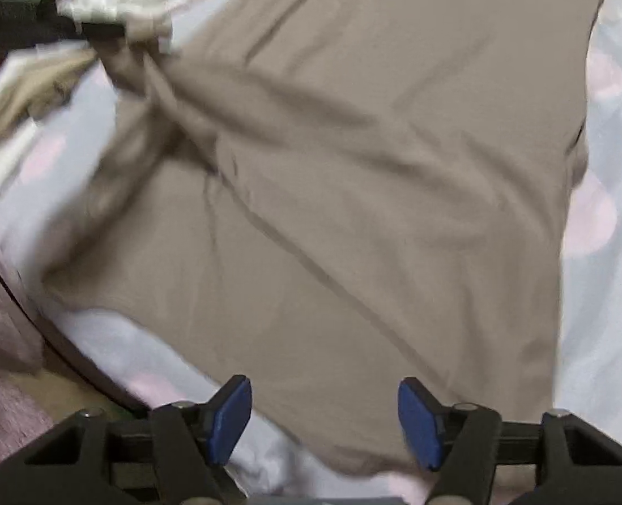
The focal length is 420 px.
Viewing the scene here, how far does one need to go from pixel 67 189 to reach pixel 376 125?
28.5 centimetres

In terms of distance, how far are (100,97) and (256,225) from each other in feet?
1.046

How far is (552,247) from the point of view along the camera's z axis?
0.660ft

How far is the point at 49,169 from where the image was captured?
0.387 metres

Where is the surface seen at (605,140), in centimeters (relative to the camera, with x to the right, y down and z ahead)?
(19.4, -7.9, 22.6)

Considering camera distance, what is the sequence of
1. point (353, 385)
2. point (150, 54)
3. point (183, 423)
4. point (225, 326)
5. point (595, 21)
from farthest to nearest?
point (595, 21) → point (150, 54) → point (225, 326) → point (353, 385) → point (183, 423)

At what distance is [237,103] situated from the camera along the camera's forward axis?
290 millimetres

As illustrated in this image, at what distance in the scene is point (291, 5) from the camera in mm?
389

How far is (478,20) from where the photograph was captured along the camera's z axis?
318 millimetres

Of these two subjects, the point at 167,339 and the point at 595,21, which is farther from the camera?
the point at 595,21

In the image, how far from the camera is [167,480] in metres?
0.061

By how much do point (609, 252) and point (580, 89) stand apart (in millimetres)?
142

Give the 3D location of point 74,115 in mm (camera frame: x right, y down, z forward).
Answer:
(-280, -167, 430)

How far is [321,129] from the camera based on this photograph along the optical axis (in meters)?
0.286

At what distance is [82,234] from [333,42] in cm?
26.2

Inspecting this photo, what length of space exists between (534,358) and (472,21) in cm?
29.6

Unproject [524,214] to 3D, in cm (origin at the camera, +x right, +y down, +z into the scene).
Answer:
(11.8, -2.3, 21.5)

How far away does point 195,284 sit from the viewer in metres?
0.250

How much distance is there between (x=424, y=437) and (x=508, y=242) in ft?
0.489

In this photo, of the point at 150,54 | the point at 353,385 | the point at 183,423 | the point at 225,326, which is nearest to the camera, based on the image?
the point at 183,423

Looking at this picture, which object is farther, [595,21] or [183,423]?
[595,21]

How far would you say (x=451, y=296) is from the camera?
0.670 feet

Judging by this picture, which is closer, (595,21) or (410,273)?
(410,273)
